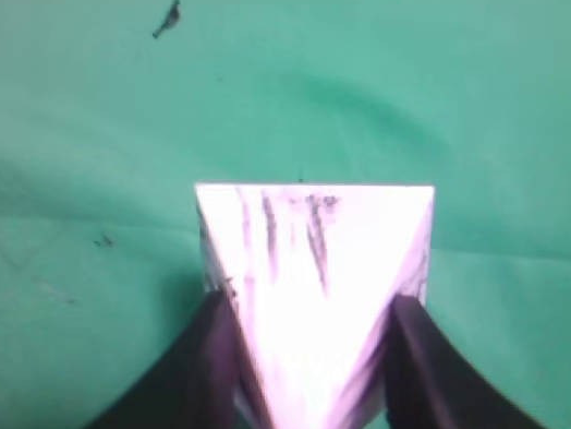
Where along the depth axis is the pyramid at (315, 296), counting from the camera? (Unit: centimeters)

11.0 centimeters

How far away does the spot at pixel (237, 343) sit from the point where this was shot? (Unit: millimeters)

111 millimeters

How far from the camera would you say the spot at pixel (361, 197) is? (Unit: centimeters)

12.3 centimeters

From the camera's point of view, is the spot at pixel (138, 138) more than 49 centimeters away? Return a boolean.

false

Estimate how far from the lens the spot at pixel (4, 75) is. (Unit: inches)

9.3 inches

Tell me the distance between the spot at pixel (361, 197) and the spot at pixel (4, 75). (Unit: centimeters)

18.7 centimeters

